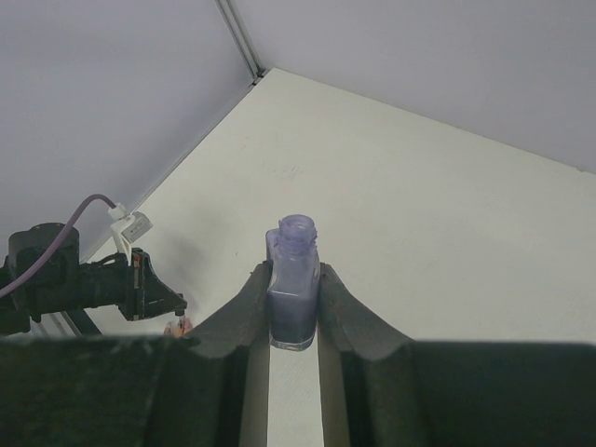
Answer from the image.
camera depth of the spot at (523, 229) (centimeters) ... 54.7
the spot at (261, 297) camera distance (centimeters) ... 10.3
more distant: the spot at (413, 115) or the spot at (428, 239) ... spot at (413, 115)
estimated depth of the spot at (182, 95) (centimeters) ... 86.3
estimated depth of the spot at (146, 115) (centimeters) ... 82.0
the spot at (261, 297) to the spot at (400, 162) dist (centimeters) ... 61.8
